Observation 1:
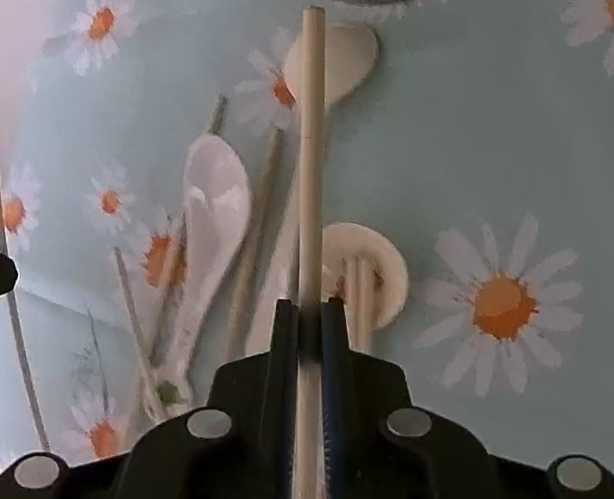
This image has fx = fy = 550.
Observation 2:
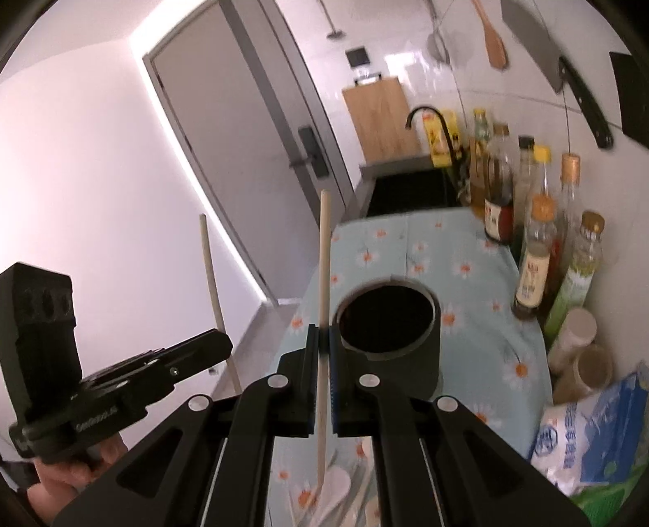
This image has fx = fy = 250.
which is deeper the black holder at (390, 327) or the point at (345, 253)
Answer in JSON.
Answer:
{"answer": "point at (345, 253)"}
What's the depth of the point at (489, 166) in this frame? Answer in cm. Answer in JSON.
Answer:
{"answer_cm": 39.9}
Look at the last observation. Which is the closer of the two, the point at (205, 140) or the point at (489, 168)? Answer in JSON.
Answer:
{"answer": "point at (489, 168)"}
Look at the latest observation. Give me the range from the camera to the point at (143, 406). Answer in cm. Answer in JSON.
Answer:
{"answer_cm": 7.9}
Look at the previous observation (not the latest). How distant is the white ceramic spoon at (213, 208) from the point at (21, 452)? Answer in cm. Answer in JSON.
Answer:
{"answer_cm": 21.6}
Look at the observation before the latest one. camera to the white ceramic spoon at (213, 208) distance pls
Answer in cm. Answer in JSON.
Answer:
{"answer_cm": 23.3}
